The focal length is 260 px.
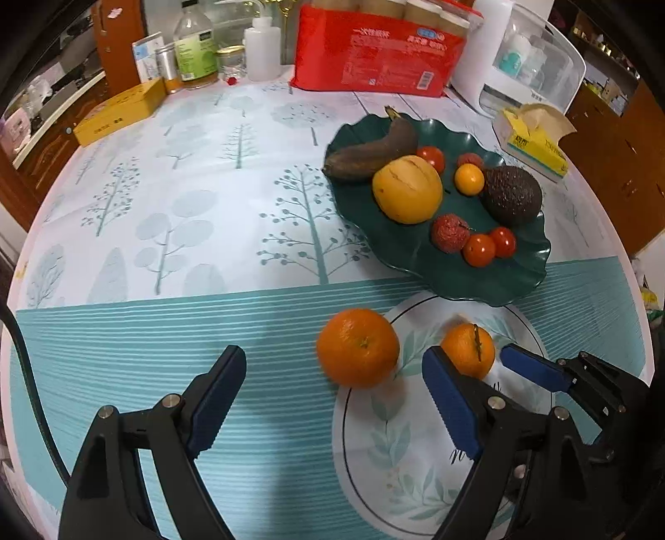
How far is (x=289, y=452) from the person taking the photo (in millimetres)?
125

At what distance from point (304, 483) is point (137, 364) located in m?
0.14

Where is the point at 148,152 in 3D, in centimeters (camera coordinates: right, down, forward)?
(-23.1, -16.2, 23.0)

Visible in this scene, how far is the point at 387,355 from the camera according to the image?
126 millimetres

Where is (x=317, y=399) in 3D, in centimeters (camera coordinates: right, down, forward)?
(-0.8, 7.0, 14.1)

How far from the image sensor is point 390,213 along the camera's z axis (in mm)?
180

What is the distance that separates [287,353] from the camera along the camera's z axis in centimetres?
15.2

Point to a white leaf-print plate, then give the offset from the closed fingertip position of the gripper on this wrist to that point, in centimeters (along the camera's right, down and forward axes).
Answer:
[374, 457], offset (2.7, 7.2, -0.3)

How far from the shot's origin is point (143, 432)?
5.5 centimetres

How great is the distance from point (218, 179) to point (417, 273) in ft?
0.63

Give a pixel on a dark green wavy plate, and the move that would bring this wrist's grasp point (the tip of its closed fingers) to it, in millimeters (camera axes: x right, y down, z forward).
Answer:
[416,266], offset (58, -45, 37)

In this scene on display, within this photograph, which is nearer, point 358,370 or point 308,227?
point 358,370

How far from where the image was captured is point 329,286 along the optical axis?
0.17m

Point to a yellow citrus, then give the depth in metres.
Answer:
(407, 189), 0.161 metres

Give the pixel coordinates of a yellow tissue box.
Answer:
[536, 143]

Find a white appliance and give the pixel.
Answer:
(524, 62)

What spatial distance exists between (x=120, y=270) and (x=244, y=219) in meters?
0.12

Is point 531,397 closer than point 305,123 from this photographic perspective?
Yes

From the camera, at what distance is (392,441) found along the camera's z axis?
132 millimetres

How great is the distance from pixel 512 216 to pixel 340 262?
16.8 centimetres

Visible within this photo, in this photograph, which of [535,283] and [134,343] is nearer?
[134,343]

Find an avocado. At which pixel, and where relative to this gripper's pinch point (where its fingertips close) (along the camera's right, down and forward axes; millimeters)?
(513,195), offset (165, -112, 47)

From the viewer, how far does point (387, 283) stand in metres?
0.18
